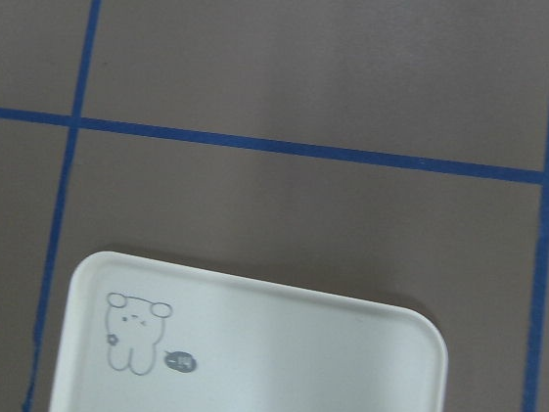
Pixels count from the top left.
Input: Give the depth of pixel [201, 307] relative to the camera. Measure in inches. Tell me briefly.
Output: Approximately 15.1 inches.
Input: i need the depth for pixel [461, 237]
Measure in inches. Answer in a sentence.
Output: It's about 13.7 inches away.
Input: What distance is pixel [315, 138] from the camera at (inches)? Tell me briefly.
Output: Looks like 14.8 inches.
Input: How far does the camera sit from pixel [487, 18] (inches)? Answer in a sentence.
Output: Pixel [487, 18] sits about 13.9 inches away.
